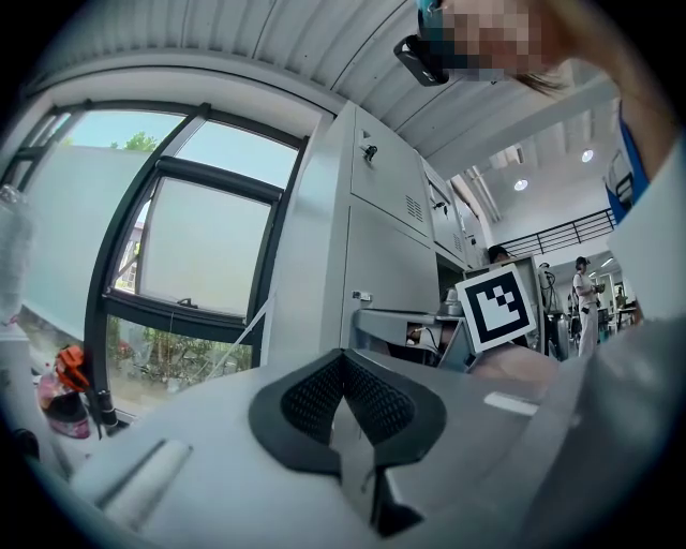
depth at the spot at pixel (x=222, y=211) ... 0.844 meters
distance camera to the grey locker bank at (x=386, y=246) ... 0.309 meters
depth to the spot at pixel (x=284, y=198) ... 0.999 meters
